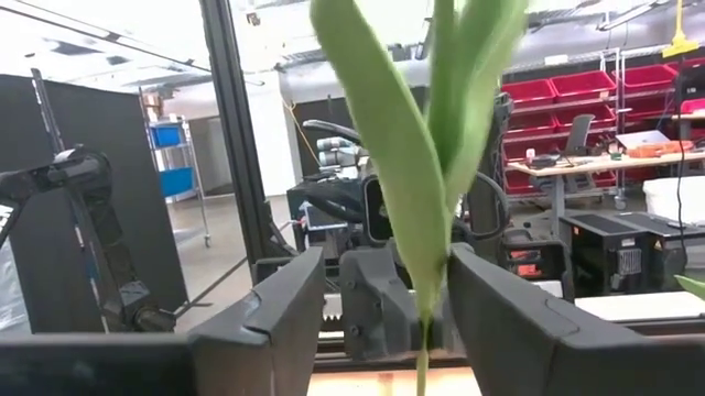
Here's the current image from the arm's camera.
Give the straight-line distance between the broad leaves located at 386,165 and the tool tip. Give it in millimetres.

The gap is 38 millimetres.

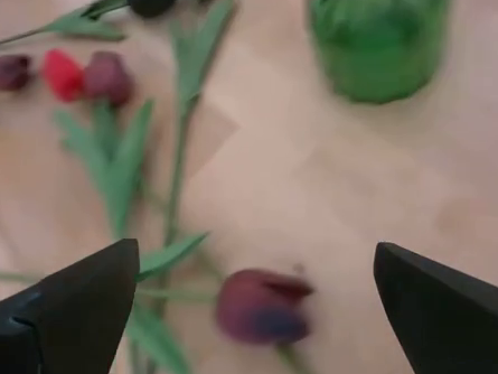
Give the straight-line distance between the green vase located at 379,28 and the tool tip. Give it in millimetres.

The gap is 118 millimetres.

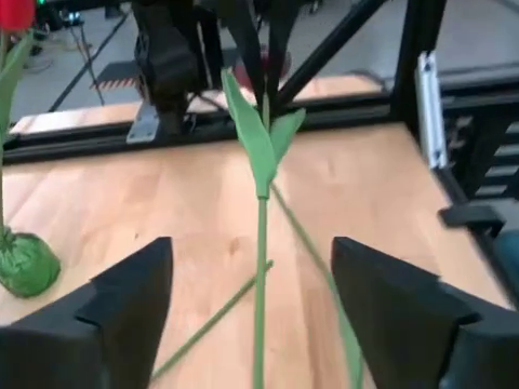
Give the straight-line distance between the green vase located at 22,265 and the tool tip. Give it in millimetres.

The gap is 373 millimetres.

